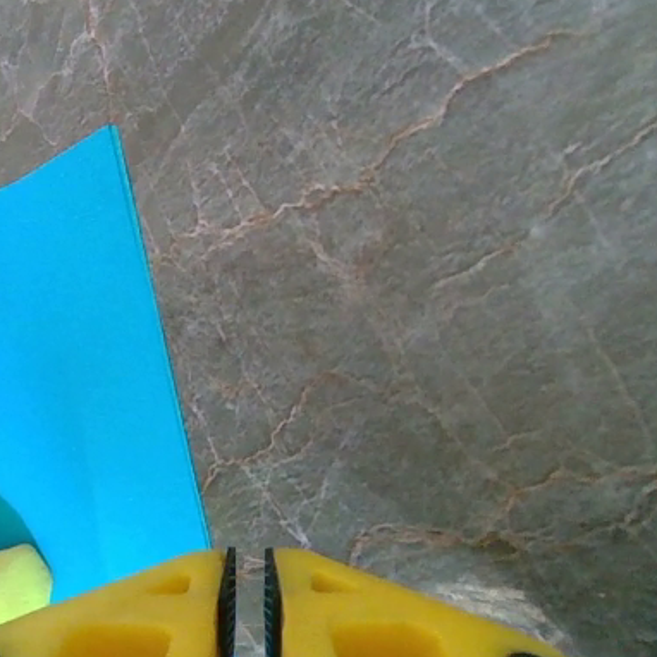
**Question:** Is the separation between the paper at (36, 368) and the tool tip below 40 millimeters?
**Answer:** Nope.

